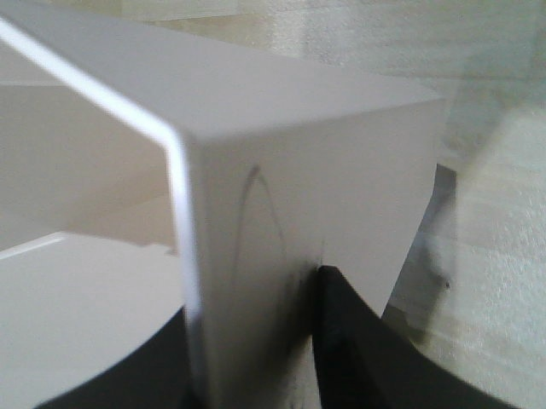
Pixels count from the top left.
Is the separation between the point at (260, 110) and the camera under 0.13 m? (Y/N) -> Y
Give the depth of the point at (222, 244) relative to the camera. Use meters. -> 0.066 m
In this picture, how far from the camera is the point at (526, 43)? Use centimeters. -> 61.1 cm
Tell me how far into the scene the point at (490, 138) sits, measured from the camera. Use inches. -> 25.2 in
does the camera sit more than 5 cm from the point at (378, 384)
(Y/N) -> Y
